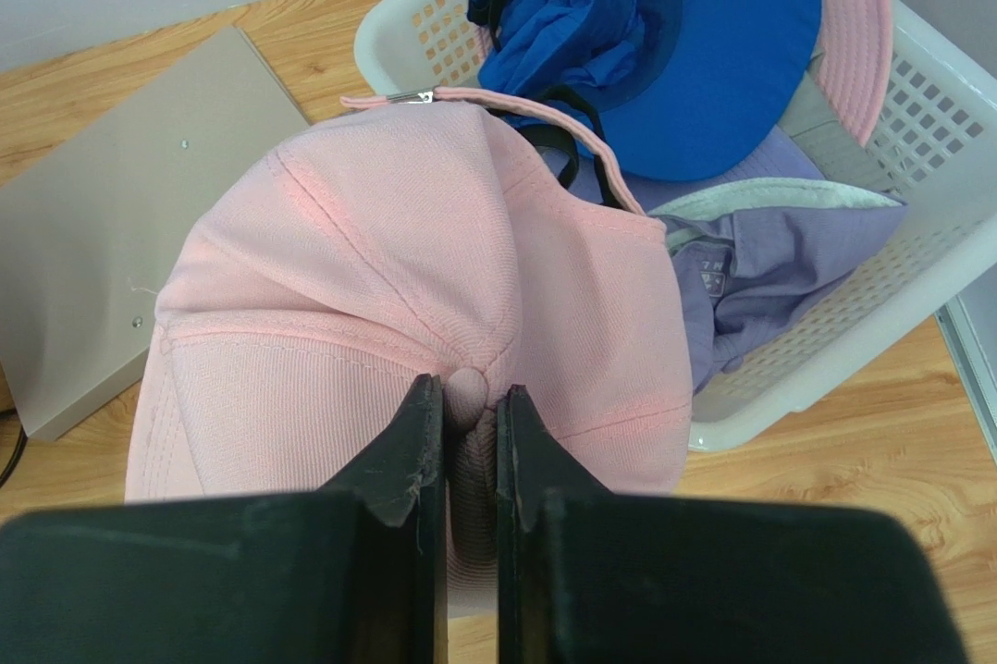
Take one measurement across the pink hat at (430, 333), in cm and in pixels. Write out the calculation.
Physical size ≈ 14.8 cm
Edges: (182, 252), (689, 418)
Size in pixels = sqrt((689 - 182)^2 + (418 - 252)^2) = 533 px
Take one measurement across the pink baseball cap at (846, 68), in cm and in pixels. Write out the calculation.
Physical size ≈ 3.9 cm
Edges: (819, 67), (889, 72)
Size in pixels = sqrt((889 - 819)^2 + (72 - 67)^2) = 70 px
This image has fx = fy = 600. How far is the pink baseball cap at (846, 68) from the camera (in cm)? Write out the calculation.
Distance from the camera = focal length * physical size / size in pixels = 600 * 3.9 / 70 = 33.4 cm
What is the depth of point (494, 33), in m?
0.385
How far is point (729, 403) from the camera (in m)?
0.313
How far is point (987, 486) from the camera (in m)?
0.367
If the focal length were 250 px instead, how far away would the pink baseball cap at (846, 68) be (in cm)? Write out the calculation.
Distance from the camera = focal length * physical size / size in pixels = 250 * 3.9 / 70 = 13.9 cm
